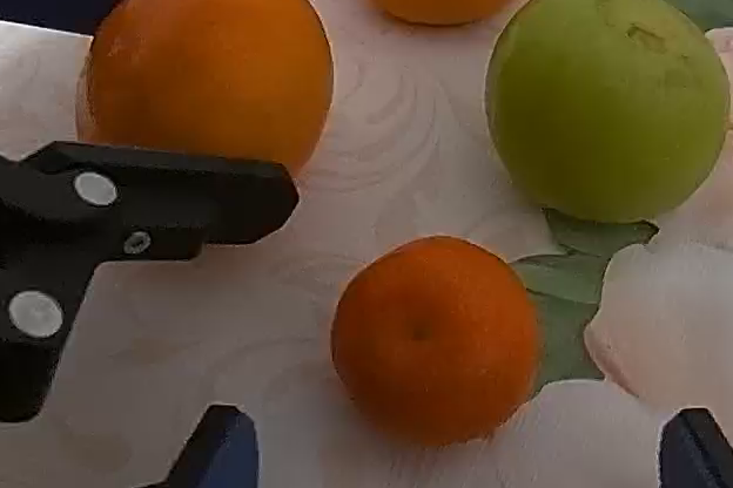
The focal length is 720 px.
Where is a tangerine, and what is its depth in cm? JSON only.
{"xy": [437, 341], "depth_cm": 11.4}
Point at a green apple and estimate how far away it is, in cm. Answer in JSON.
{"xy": [607, 101], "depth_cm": 13.1}
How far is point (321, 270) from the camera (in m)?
0.155
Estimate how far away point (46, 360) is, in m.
0.077
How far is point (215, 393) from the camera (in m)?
0.138
